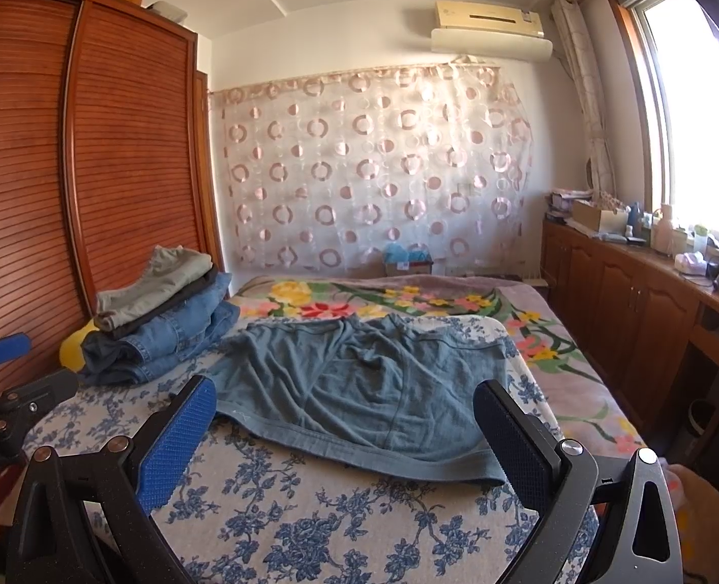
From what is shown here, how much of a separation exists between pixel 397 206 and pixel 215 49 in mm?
2074

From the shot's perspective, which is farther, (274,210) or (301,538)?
(274,210)

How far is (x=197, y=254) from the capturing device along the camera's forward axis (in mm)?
480

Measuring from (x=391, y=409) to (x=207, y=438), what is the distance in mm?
210

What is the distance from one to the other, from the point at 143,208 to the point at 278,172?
1318mm

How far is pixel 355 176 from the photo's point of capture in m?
2.086

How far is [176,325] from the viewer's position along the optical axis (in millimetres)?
399

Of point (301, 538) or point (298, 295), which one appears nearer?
point (301, 538)

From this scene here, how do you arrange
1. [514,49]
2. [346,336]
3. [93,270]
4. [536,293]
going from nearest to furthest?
1. [346,336]
2. [93,270]
3. [536,293]
4. [514,49]

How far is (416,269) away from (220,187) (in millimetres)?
1629

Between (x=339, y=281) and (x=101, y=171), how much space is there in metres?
1.199

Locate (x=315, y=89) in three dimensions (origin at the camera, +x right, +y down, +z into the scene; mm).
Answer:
(-299, -1451, 1890)

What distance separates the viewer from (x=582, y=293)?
1.486 metres

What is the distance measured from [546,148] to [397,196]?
3.934 ft

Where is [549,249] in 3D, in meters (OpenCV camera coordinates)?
(1.356, -0.294, 1.919)

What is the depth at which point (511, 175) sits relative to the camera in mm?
1891

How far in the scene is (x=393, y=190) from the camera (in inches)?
82.47

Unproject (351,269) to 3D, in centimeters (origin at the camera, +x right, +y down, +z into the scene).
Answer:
(-5.8, -16.9, 231.0)

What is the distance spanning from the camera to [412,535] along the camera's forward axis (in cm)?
18.8

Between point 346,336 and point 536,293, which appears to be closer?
point 346,336

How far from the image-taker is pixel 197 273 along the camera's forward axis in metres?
0.467

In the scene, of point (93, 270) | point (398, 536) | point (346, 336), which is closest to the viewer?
point (398, 536)

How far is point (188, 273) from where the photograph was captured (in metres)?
0.448
